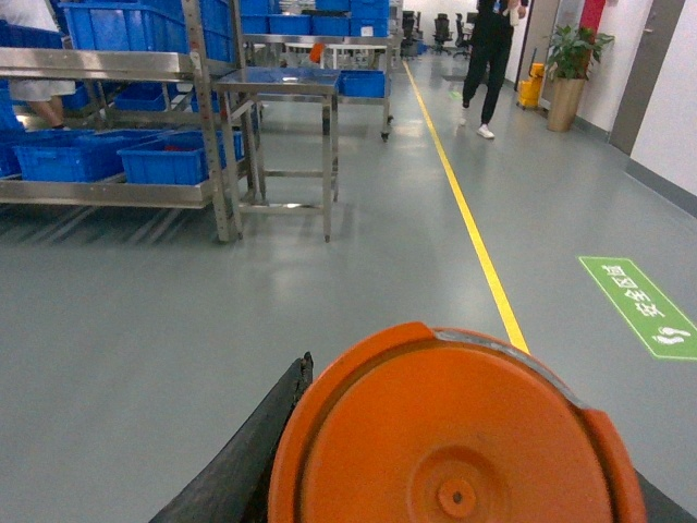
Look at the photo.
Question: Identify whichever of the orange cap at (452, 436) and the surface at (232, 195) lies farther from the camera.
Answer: the surface at (232, 195)

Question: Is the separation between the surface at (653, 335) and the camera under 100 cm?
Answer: no

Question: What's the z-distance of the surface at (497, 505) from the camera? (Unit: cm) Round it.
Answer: 7 cm

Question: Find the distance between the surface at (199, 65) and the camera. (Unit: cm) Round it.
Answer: 185 cm

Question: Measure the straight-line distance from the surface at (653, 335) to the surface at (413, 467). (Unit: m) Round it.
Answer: 2.07 m

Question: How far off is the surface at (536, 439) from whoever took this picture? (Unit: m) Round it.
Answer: 0.07 m

